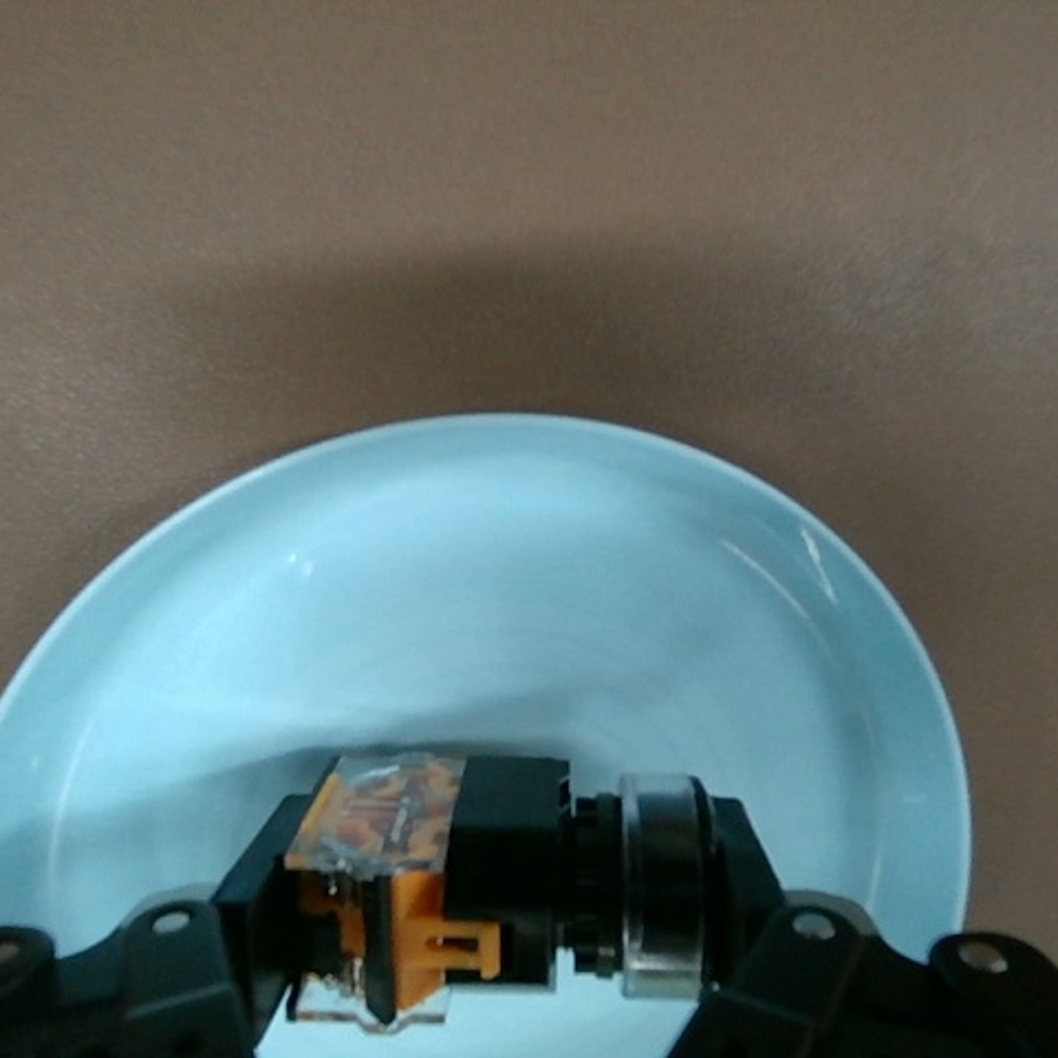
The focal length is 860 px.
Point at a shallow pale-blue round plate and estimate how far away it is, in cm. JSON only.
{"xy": [589, 594], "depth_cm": 15.9}
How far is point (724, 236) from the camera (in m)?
0.159
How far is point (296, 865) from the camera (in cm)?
12.6
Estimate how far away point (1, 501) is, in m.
0.146
